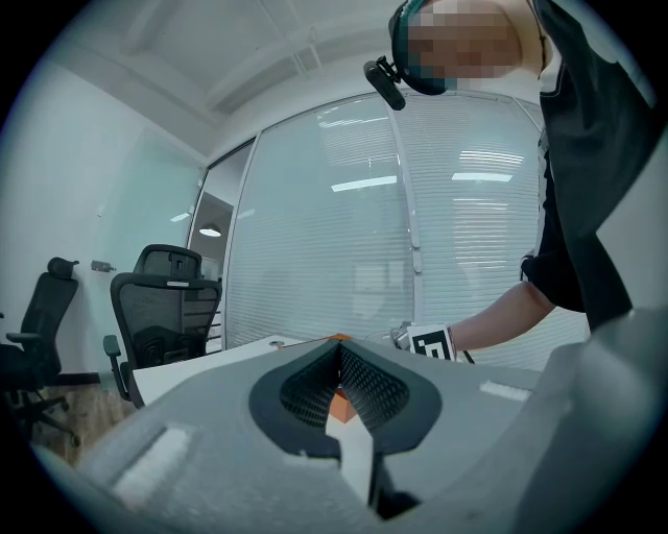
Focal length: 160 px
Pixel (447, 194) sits 0.591 m from the camera.
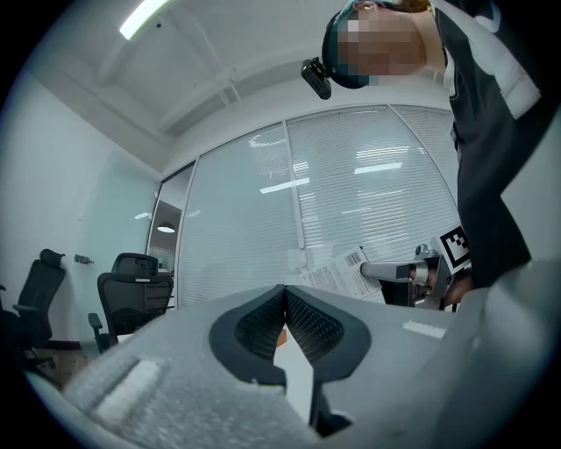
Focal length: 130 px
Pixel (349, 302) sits 0.068 m from the camera.
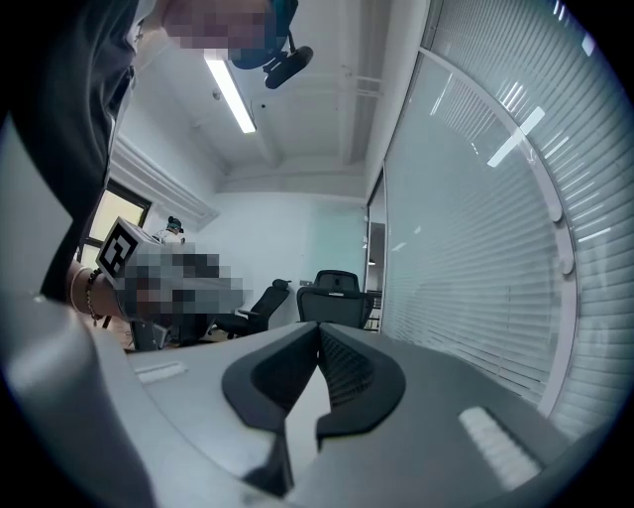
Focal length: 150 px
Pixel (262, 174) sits 2.839 m from the camera.
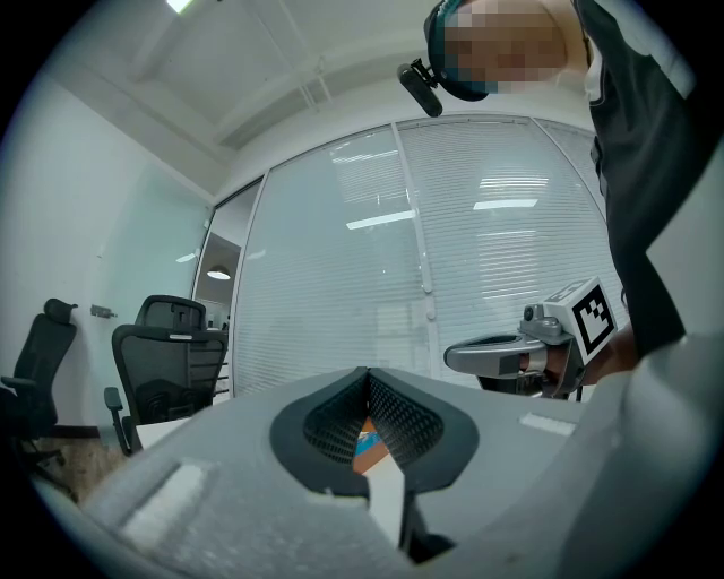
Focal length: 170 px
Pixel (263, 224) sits 1.059 m from the camera.
